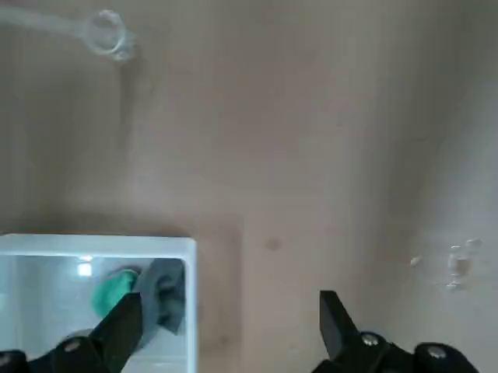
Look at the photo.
1. Determine how far the end effector tips are from the green cloth @ [110, 291].
1. 7.9 cm
2. 39.6 cm
3. 13.5 cm
4. 23.1 cm
2.
2. how far is the grey cloth @ [159, 284] off the gripper centerline, left or right?
1. right: 13.0 cm
2. left: 13.0 cm
2.
3. Going 50 cm along the direction the fingers point: short of the grey cloth @ [159, 284] still?
1. Yes
2. No
2.
